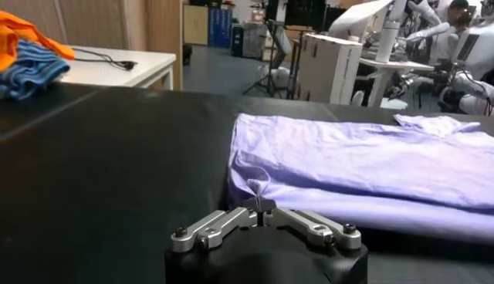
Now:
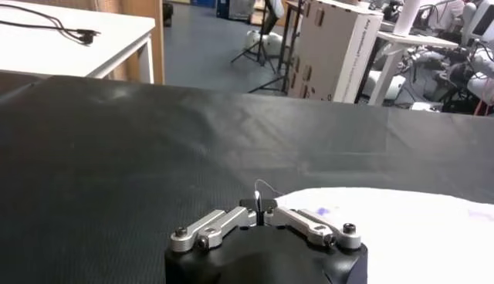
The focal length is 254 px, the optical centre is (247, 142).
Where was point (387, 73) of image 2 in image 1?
[377, 94]
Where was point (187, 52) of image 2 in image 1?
[203, 86]
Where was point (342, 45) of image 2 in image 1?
[330, 70]
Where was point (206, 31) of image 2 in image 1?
[221, 67]
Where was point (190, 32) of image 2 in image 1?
[206, 69]
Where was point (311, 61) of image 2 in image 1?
[309, 86]
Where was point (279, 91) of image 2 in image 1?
hidden
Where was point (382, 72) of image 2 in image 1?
[372, 94]
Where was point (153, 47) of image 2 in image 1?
[173, 80]
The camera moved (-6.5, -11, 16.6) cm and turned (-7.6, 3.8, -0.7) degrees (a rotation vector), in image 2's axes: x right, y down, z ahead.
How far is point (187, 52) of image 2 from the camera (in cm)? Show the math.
Match in image 1: (203, 86)
Lens distortion: small
Without the rotation = (203, 86) rotated by (7.6, -3.8, 0.7) degrees = (184, 48)
Parallax in y = 48 − 52 = -4 px, too small to triangulate
Estimated depth ≈ 275.1 cm
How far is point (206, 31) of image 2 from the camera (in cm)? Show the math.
Match in image 1: (221, 67)
Lens distortion: small
Without the rotation = (221, 67) rotated by (7.6, -3.8, 0.7) degrees = (203, 27)
Parallax in y = 27 − 31 = -4 px, too small to triangulate
Estimated depth ≈ 351.2 cm
